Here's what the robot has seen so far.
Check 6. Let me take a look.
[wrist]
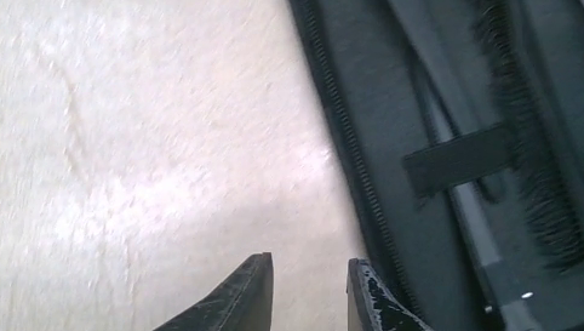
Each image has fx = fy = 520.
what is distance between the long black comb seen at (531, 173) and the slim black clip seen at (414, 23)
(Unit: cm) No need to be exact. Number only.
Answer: 7
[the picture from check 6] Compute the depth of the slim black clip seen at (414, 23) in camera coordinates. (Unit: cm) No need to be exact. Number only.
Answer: 19
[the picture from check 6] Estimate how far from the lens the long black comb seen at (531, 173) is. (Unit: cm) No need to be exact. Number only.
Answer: 19
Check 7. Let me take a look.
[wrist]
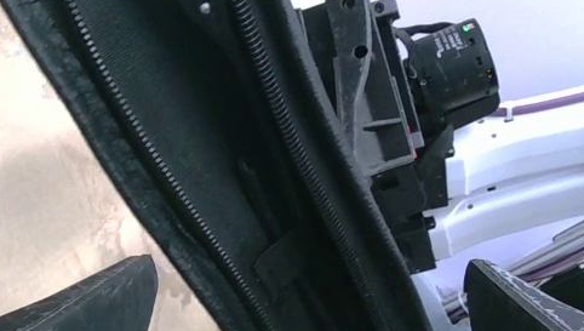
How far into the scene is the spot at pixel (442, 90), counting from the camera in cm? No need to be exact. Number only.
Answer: 36
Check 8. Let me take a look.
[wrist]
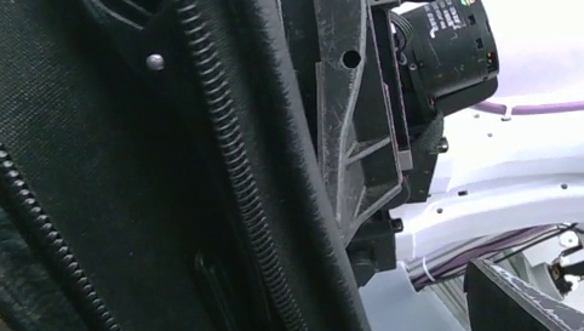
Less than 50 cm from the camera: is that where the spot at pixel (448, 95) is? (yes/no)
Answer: yes
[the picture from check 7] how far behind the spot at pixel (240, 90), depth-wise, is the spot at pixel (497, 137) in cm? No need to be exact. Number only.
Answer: 24
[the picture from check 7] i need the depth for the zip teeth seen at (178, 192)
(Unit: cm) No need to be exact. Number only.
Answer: 14
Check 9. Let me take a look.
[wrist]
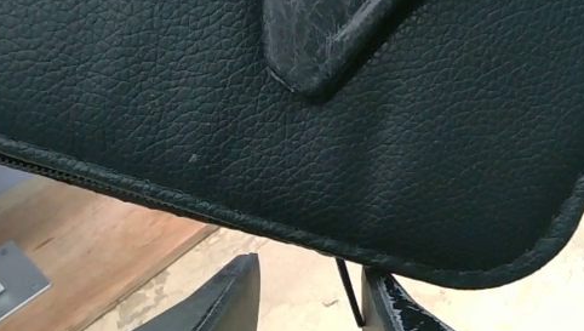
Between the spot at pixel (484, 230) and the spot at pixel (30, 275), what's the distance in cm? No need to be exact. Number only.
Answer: 51
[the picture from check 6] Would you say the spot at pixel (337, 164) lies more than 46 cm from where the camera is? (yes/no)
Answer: no
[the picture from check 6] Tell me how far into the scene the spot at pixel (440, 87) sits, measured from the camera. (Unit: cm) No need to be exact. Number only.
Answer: 18
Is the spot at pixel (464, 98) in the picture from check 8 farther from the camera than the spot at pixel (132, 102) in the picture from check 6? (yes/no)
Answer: yes
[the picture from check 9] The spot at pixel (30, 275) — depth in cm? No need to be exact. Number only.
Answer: 52
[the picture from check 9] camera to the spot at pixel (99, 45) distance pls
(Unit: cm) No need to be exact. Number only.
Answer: 10
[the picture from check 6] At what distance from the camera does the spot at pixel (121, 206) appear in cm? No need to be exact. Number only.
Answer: 20
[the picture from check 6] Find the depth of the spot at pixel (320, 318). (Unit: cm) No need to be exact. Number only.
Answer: 19
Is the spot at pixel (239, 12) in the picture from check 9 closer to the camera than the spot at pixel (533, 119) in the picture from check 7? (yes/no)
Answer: yes
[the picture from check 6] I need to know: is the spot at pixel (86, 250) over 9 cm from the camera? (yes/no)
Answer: yes
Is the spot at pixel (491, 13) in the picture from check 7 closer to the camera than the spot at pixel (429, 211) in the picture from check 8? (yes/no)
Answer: no
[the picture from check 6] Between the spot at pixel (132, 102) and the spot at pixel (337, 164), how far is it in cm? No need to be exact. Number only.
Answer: 8
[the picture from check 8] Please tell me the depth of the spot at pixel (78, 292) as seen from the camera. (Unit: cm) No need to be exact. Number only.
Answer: 9
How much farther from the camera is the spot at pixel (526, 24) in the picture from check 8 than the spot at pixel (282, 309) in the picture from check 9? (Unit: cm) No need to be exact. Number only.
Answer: 18
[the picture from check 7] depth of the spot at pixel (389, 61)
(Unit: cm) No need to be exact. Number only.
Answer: 30
